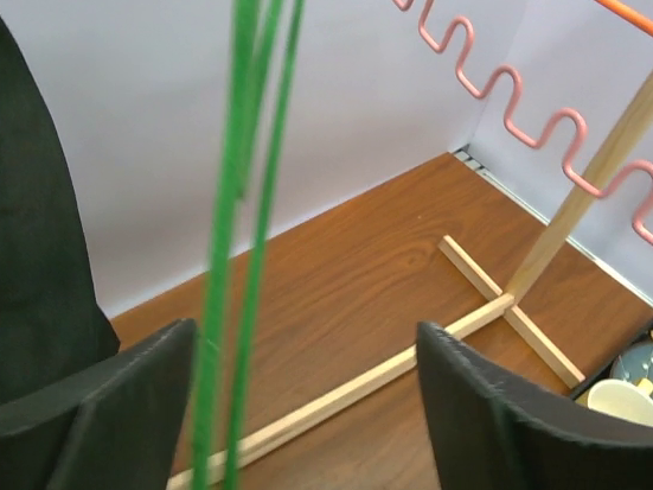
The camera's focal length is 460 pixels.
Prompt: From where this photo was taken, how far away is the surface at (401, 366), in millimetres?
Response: About 560 mm.

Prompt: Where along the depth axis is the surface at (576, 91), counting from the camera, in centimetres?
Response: Roughly 72.9 cm from the viewpoint.

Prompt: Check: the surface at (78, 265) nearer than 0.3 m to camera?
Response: yep

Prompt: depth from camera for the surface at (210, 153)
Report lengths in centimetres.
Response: Estimated at 54.9 cm.

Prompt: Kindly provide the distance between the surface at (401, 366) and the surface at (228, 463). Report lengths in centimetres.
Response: Close to 22.6 cm.

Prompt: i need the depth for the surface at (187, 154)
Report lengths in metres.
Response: It's roughly 0.529 m from the lens.

